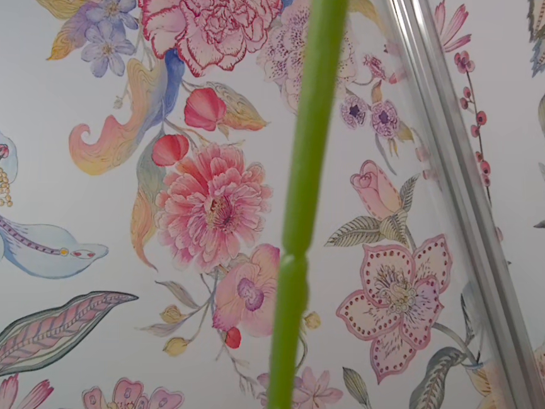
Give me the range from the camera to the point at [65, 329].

16.6 inches.

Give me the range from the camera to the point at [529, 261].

19.1 inches.

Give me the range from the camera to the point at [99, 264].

17.0 inches.

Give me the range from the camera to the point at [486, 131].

19.2 inches.

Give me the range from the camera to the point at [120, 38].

17.6 inches.

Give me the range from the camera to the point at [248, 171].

18.7 inches.

